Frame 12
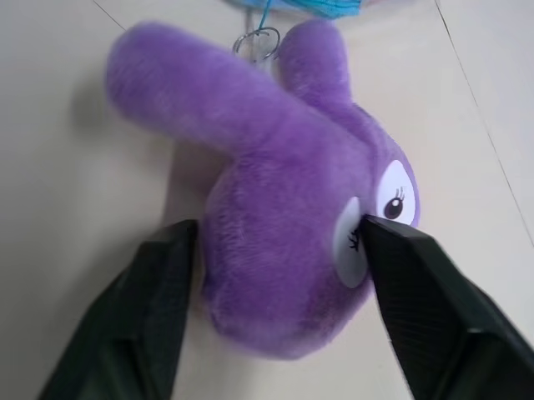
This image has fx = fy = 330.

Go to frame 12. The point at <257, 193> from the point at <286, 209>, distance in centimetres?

0.9 cm

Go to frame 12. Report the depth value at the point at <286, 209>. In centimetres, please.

8.6 cm

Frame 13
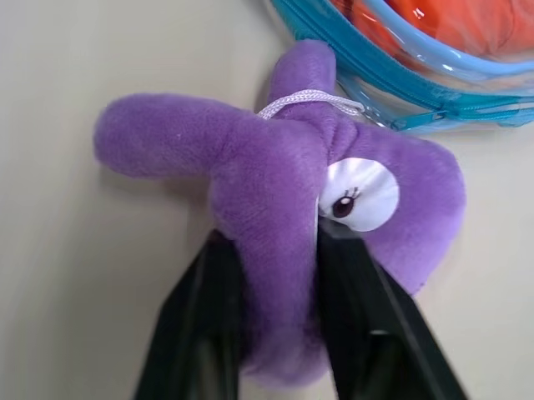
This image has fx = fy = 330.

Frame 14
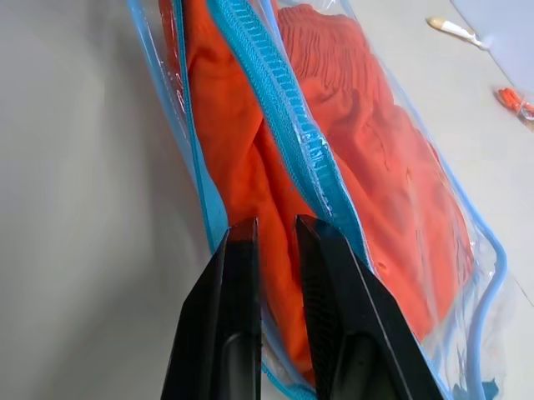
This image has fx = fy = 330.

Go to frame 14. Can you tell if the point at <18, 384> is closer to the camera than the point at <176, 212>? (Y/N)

Y

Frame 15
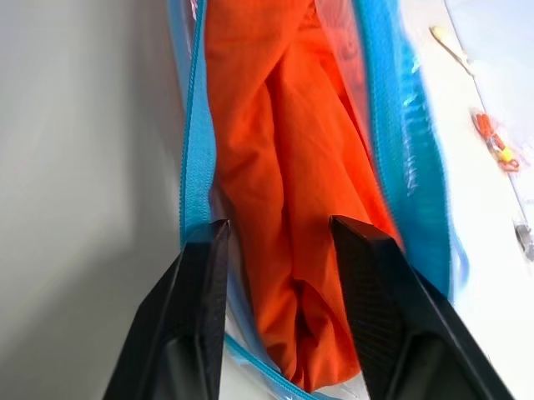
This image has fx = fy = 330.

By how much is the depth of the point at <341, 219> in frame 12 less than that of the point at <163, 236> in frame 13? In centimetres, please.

2.7 cm

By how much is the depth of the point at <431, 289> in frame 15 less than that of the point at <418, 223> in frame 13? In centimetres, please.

3.1 cm

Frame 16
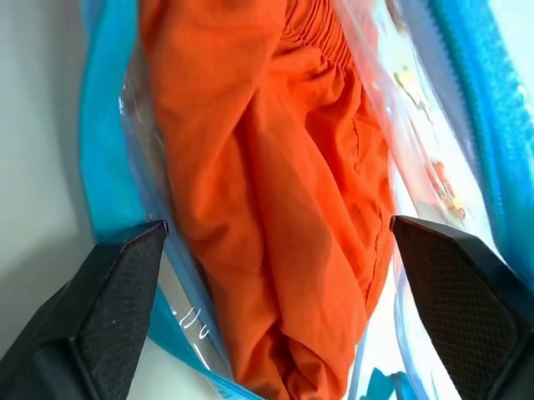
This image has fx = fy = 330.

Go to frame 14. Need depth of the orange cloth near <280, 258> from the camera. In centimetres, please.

10.4 cm

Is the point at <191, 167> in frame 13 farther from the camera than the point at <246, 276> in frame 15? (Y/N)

N

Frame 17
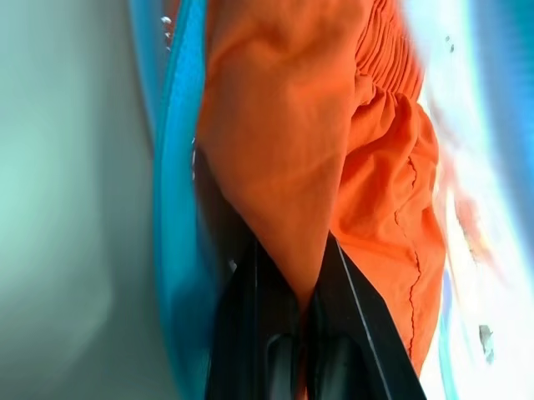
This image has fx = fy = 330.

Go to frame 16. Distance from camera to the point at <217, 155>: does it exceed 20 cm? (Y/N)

N

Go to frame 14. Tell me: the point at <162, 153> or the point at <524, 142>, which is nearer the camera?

the point at <162, 153>

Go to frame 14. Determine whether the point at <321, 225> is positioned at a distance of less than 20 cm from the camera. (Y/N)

Y

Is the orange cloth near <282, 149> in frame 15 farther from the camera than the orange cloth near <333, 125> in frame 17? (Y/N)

Y

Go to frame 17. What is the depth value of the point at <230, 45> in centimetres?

7.1 cm

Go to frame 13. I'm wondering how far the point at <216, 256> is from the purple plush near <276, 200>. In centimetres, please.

1.8 cm

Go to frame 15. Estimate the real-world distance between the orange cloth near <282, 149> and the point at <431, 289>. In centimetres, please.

6.4 cm

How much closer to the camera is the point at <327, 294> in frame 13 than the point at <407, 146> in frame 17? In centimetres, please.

6.4 cm

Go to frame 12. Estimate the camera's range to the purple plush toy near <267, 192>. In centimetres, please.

8.4 cm

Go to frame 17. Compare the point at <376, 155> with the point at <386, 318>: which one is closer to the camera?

the point at <386, 318>

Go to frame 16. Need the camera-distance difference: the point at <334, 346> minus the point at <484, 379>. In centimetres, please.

5.4 cm

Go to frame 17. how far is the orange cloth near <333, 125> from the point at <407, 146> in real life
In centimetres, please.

7.9 cm

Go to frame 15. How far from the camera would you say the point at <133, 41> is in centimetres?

13.2 cm

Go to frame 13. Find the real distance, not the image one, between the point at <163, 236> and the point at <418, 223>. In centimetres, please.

8.6 cm

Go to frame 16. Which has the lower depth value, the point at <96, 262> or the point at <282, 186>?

the point at <96, 262>

